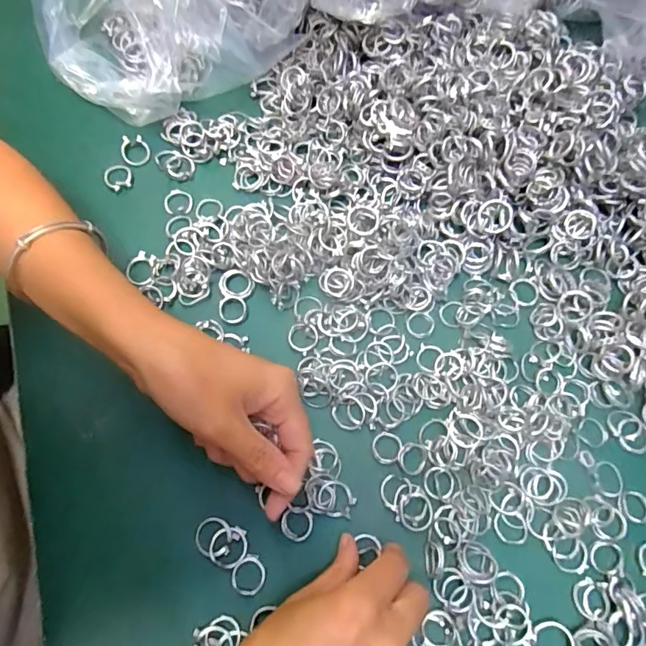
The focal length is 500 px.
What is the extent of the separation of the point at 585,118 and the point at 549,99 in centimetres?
3.1

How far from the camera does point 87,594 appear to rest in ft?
0.923

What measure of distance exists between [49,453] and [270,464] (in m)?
0.147

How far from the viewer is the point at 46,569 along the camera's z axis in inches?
11.17

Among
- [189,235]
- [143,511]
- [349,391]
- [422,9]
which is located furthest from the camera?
[422,9]

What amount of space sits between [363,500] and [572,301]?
21.1cm

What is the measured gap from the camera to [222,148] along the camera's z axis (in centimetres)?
41.1

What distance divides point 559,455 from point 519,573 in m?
0.078

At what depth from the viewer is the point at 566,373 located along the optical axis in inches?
13.96

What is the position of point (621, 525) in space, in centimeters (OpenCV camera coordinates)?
(18.7, 12.7, 31.4)

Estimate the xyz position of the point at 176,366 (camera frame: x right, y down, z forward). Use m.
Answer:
(-0.072, 0.022, 0.247)

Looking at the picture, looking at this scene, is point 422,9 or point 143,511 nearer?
point 143,511

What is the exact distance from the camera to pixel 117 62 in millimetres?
430

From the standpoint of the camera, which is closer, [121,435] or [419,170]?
[121,435]

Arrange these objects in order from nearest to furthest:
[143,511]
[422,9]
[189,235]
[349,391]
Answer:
[143,511], [349,391], [189,235], [422,9]

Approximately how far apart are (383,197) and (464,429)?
7.45 inches

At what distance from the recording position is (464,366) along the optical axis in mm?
345

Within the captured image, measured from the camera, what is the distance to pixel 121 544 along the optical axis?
29.3 cm

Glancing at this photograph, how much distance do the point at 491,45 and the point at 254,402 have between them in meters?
0.364

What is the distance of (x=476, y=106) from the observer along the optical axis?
38.8 cm

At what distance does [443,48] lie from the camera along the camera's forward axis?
41.6cm

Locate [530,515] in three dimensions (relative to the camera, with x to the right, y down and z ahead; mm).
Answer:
(130, 121, 315)

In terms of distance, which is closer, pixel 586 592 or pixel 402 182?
pixel 586 592
